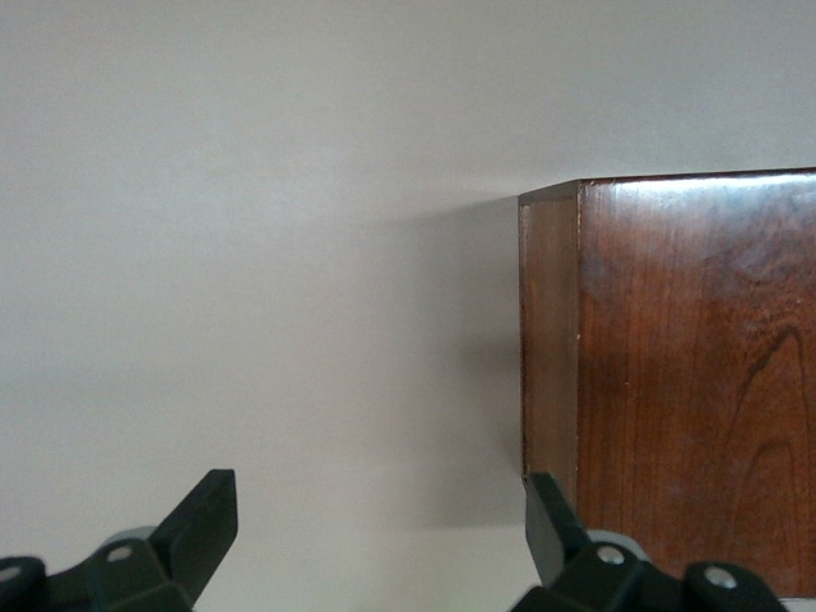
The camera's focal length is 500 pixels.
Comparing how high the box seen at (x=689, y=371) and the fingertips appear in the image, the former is higher.
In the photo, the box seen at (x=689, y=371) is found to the right of the gripper.
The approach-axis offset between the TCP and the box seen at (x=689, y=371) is 20.6 centimeters.
